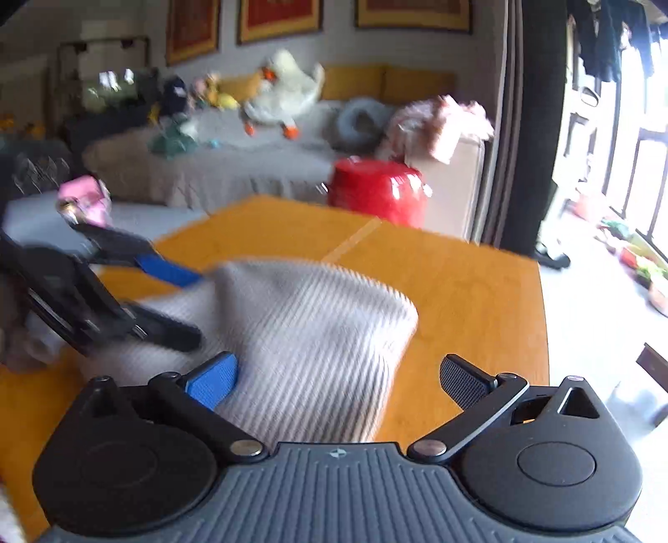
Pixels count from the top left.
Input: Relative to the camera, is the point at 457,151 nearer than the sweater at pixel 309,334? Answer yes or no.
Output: no
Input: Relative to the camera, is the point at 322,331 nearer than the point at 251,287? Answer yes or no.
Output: yes
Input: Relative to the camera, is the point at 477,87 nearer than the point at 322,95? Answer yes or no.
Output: yes
